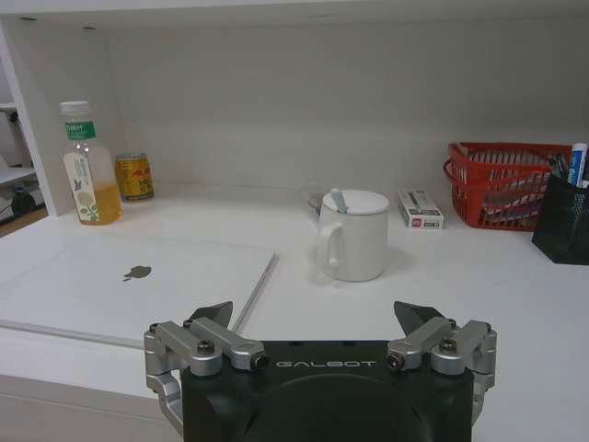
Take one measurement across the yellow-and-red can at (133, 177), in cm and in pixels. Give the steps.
Actual size ≈ 9.1 cm
Edge pixels: (130, 154), (137, 200)
Size in the image = sqrt((137 - 130)^2 + (200 - 154)^2) = 47 px
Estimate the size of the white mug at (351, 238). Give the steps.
Actual size ≈ 11.9 cm
Edge pixels: (350, 281), (354, 190)
Size in the image = sqrt((354 - 350)^2 + (281 - 190)^2) = 91 px
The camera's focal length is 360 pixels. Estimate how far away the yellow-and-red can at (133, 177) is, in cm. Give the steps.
Distance = focal length * actual size / size in the image = 360 * 9.1 / 47 = 69.7 cm
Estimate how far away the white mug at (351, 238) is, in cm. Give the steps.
Distance = focal length * actual size / size in the image = 360 * 11.9 / 91 = 47.1 cm
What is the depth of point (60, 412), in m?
0.33
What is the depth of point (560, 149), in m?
0.68
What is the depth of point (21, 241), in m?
0.58
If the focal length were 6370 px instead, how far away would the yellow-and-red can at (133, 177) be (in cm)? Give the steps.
Distance = focal length * actual size / size in the image = 6370 * 9.1 / 47 = 1233.3 cm
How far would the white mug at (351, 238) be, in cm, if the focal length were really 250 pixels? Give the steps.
Distance = focal length * actual size / size in the image = 250 * 11.9 / 91 = 32.7 cm
